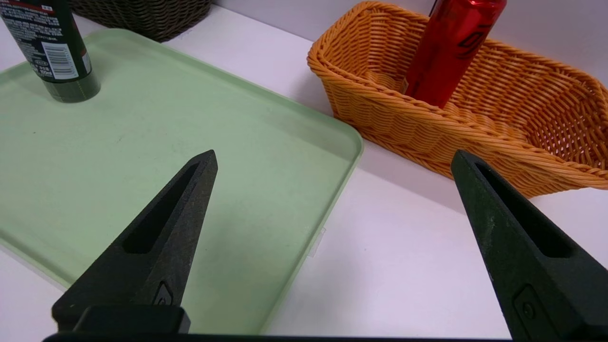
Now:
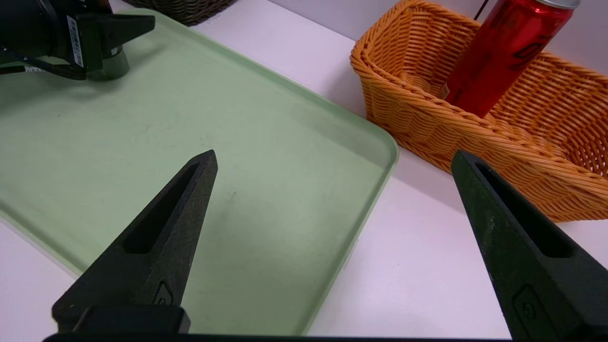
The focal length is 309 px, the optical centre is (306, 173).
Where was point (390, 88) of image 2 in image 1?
[344, 83]
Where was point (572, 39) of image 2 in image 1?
[519, 28]
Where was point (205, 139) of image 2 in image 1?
[177, 145]
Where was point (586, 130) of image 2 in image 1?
[543, 113]
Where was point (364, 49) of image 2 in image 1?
[320, 50]
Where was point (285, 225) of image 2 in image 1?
[253, 220]
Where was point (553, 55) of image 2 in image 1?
[504, 44]
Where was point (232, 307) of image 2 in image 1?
[201, 298]
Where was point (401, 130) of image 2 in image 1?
[364, 124]
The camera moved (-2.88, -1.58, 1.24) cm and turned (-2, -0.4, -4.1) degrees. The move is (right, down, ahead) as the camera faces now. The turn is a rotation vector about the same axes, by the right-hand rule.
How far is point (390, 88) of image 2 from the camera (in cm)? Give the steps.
In image 1: (344, 83)
Lens distortion: small
Corrected for the turn = (344, 83) rotated by (2, 0.4, 4.1) degrees = (353, 74)
Parallax in x = 353 − 390 = -37 px
Pixels from centre = 353 − 306 = 47 px
Depth = (focal length × move right − pixels from centre × move ahead) ÷ parallax = (309 × (-2.88) − 47 × 1.24) ÷ (-37) = (-889.92 − 58.28) ÷ (-37) = -948.2 ÷ (-37) = 25.6 cm
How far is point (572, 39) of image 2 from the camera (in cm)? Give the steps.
In image 1: (519, 28)
Lens distortion: small
Corrected for the turn = (519, 28) rotated by (2, 0.4, 4.1) degrees = (536, 30)
Parallax in x = 536 − 572 = -36 px
Pixels from centre = 536 − 306 = 230 px
Depth = (focal length × move right − pixels from centre × move ahead) ÷ parallax = (309 × (-2.88) − 230 × 1.24) ÷ (-36) = (-889.92 − 285.2) ÷ (-36) = -1175.12 ÷ (-36) = 32.6 cm
